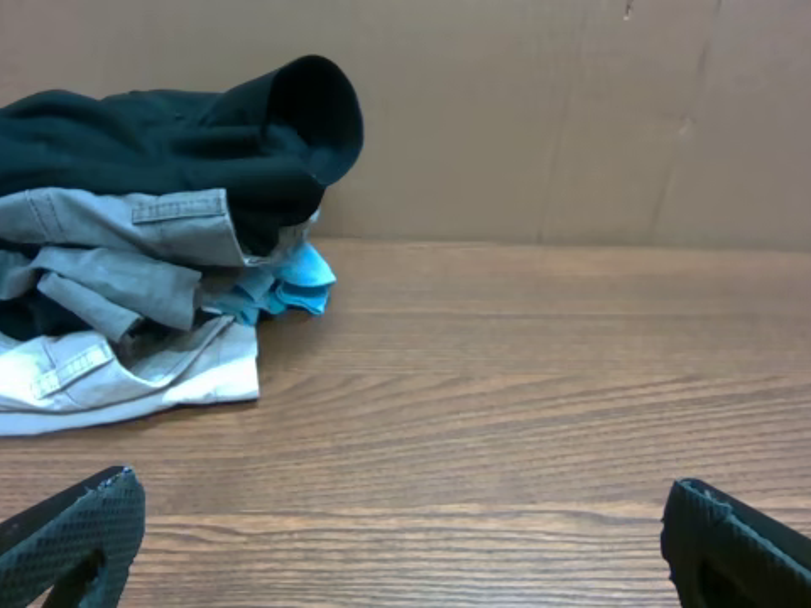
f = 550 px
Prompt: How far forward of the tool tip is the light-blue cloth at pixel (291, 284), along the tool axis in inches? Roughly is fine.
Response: 14in.

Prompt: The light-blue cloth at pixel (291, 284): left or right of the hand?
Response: Left.

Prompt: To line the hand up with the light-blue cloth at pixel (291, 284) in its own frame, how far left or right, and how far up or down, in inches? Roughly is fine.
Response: Left by 4in, down by 5in.

